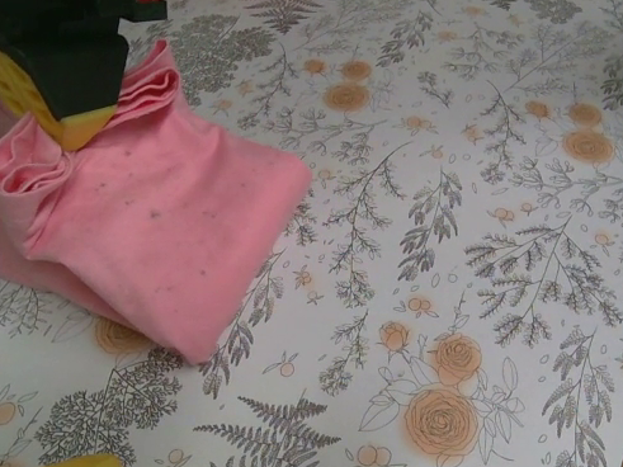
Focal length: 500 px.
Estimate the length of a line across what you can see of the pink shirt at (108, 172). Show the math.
Actual span ≈ 17.0 cm
Endpoints: (57, 293), (165, 42)
Apparent span = √((165 − 57)² + (293 − 42)²) = 273 px
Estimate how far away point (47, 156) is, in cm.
25.9
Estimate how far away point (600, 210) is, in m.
0.351
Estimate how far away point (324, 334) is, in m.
0.295
